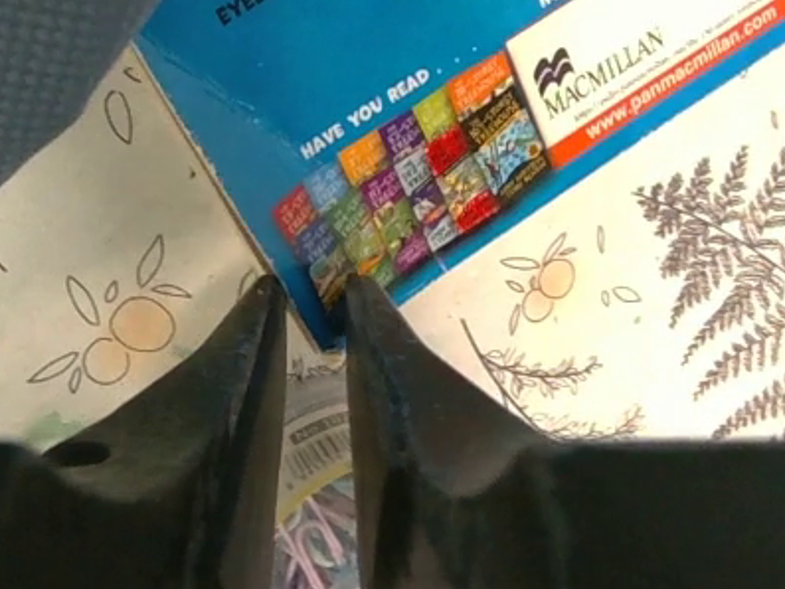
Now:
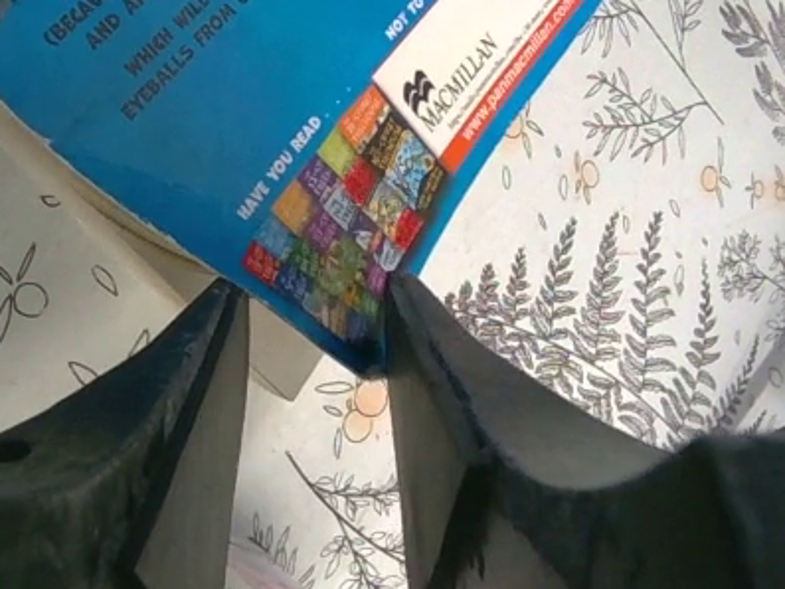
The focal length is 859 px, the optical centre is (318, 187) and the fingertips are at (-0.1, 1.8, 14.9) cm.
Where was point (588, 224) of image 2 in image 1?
out of view
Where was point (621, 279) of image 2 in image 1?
out of view
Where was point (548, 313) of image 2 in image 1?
[760, 220]
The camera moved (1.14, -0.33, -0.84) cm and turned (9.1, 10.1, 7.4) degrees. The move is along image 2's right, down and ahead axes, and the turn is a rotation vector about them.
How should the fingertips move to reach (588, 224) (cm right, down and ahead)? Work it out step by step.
In image 1: out of view, so can't triangulate
Depth ≈ 24.4 cm
Right of the camera = (x - centre x) × depth / focal length = (588 - 318) × 24.4 / 859 = 7.7 cm
Down from the camera = (y - centre y) × depth / focal length = (224 - 187) × 24.4 / 859 = 1.1 cm
Offset = (right, down, depth) - fingertips = (7.7, 1.1, 24.4) - (-0.1, 1.8, 14.9) = (7.8, -0.7, 9.5) cm
Is that point where the fingertips would close? no
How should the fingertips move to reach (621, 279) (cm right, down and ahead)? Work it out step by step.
In image 1: out of view, so can't triangulate
Depth ≈ 25.3 cm
Right of the camera = (x - centre x) × depth / focal length = (621 - 318) × 25.3 / 859 = 8.9 cm
Down from the camera = (y - centre y) × depth / focal length = (279 - 187) × 25.3 / 859 = 2.7 cm
Offset = (right, down, depth) - fingertips = (8.9, 2.7, 25.3) - (-0.1, 1.8, 14.9) = (9.0, 0.9, 10.4) cm
Is that point where the fingertips would close? no
